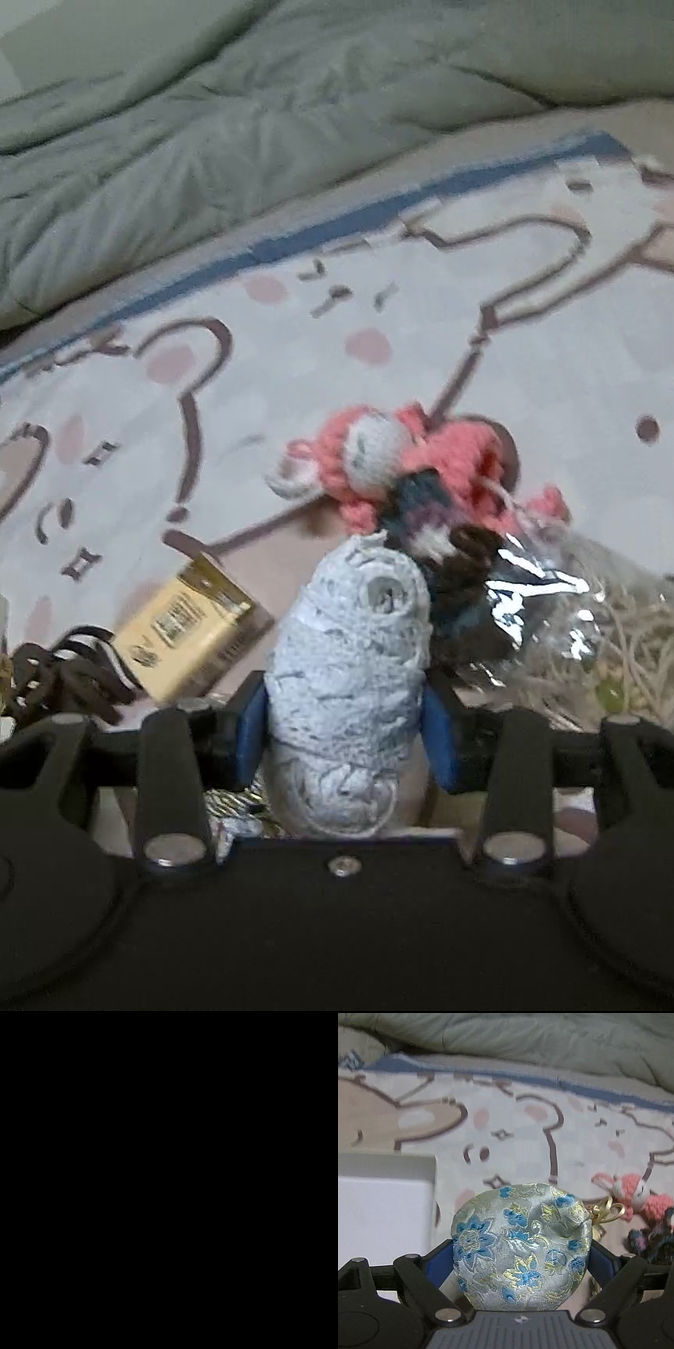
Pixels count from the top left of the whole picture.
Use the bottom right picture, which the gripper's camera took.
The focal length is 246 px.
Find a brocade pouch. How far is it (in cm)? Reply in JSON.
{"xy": [521, 1249], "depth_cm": 12.2}
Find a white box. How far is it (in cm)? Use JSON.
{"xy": [340, 1219], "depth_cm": 24.7}
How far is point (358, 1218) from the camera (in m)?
0.256
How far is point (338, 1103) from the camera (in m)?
0.354
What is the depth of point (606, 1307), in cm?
6.3
